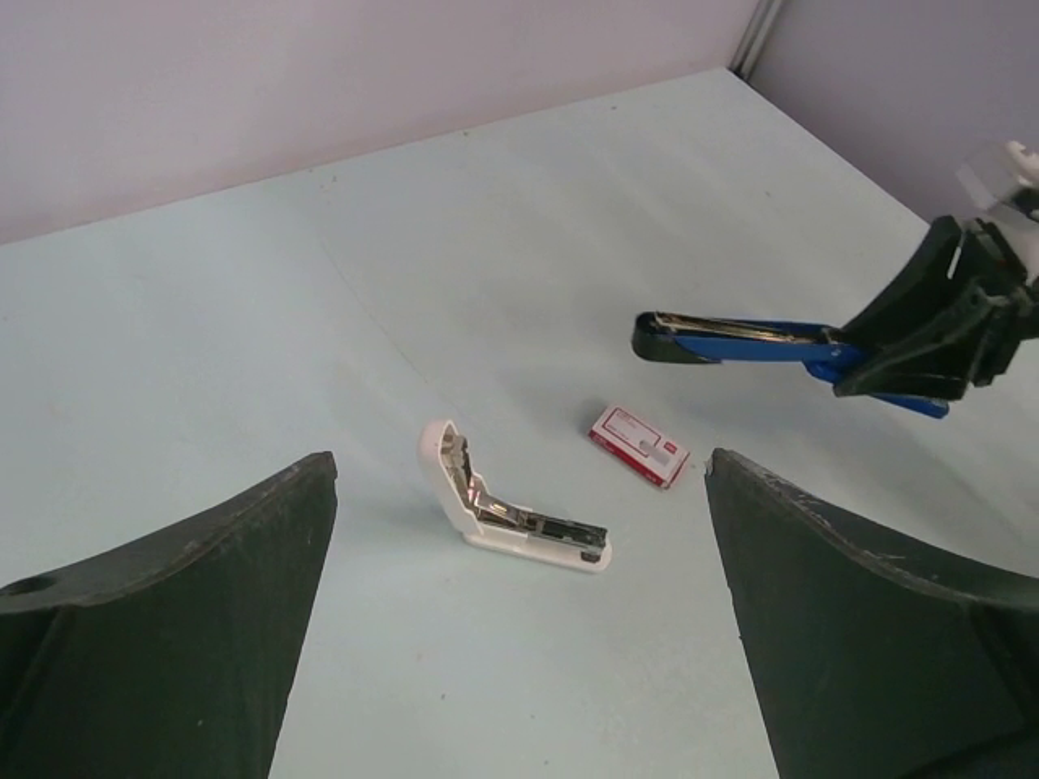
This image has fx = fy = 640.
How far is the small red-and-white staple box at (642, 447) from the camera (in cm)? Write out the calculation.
Real size ~ 7.2 cm
Endpoints: (600, 417), (678, 473)
Size in pixels = sqrt((678 - 600)**2 + (473 - 417)**2) = 96 px
Depth = focal length * real size / size in pixels = 640 * 7.2 / 96 = 48.0 cm
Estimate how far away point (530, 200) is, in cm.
65.2
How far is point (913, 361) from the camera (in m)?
0.421
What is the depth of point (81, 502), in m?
0.379
